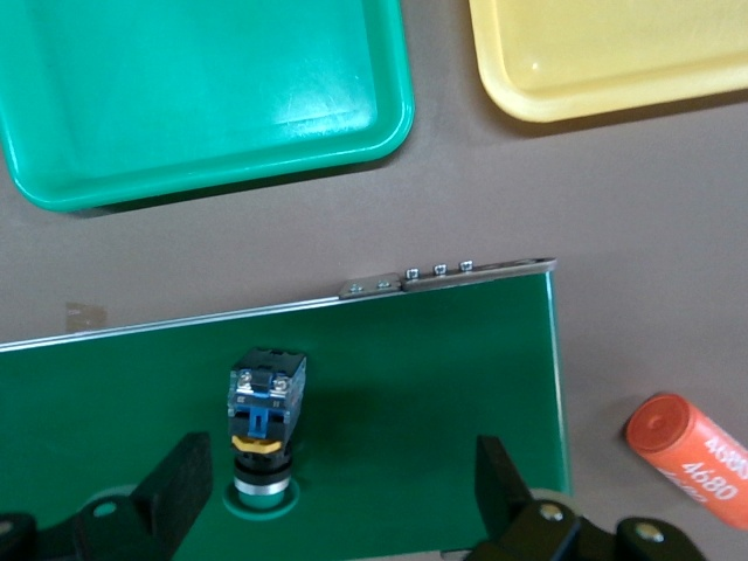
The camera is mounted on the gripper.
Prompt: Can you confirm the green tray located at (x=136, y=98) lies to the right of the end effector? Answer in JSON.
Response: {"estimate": false}

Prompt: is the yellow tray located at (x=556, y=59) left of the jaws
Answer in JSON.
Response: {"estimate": false}

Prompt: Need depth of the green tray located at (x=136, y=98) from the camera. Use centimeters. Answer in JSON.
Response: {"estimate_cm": 29.1}

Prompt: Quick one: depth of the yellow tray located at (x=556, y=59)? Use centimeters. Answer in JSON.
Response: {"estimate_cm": 27.7}

